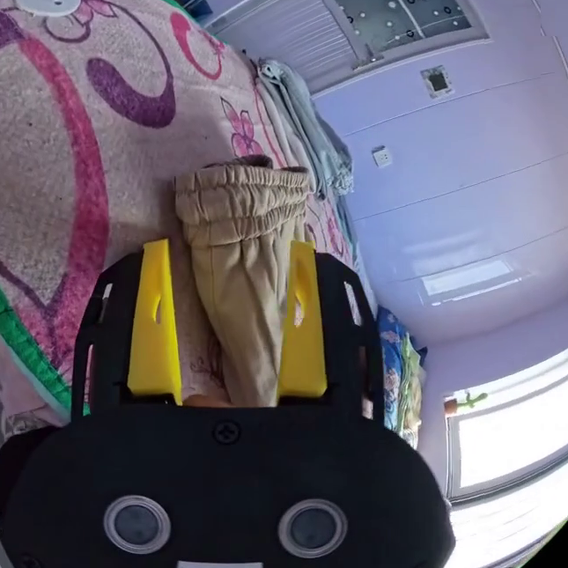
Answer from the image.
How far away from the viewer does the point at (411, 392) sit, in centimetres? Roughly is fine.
153 centimetres.
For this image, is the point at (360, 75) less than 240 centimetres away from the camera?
Yes.
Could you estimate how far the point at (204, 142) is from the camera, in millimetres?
245 millimetres.
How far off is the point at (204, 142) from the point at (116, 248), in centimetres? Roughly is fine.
18 centimetres.
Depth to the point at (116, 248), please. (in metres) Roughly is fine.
0.14 metres.
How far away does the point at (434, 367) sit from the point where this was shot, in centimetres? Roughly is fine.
204 centimetres.
